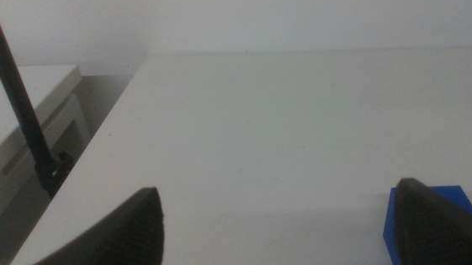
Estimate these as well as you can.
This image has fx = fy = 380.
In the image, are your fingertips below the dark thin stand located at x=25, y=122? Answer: yes
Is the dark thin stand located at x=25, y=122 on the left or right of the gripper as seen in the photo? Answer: left
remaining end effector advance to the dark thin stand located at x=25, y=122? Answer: about 27.8 centimetres
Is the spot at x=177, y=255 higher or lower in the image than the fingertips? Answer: lower
